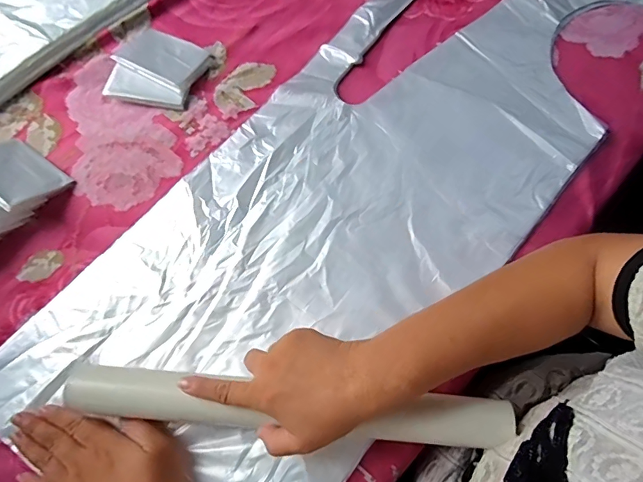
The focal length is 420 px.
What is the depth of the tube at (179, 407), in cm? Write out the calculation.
Edges: (63, 386), (515, 427)
Actual span: about 37.1 cm
Apparent span = sqrt((515 - 63)^2 + (427 - 386)^2) = 454 px
Depth = focal length * actual span / apparent span = 420 * 37.1 / 454 = 34.3 cm
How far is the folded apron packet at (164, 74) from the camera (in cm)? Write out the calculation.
Edges: (112, 55), (199, 78)
Actual span: about 10.3 cm
Apparent span = sqrt((199 - 112)^2 + (78 - 55)^2) = 90 px
Depth = focal length * actual span / apparent span = 420 * 10.3 / 90 = 48.1 cm
